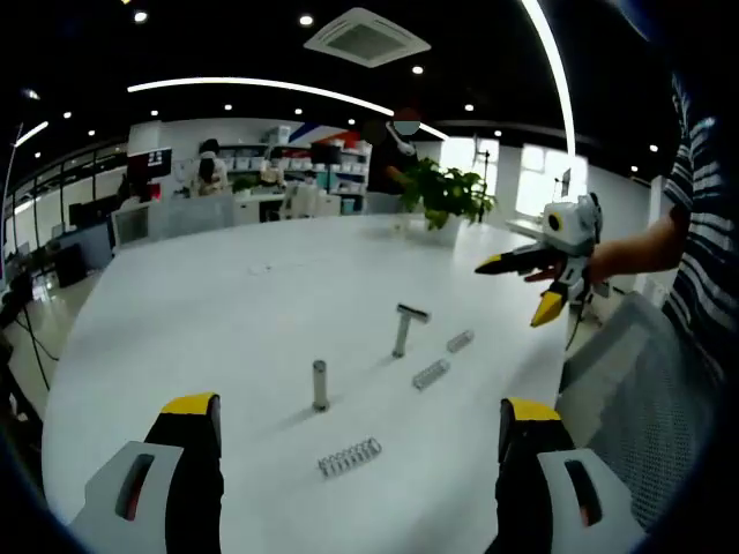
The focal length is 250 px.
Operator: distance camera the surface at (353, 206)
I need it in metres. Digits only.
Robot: 5.266
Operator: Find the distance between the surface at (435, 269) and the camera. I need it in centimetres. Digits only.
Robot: 62.3
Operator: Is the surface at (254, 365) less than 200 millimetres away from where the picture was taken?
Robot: No.
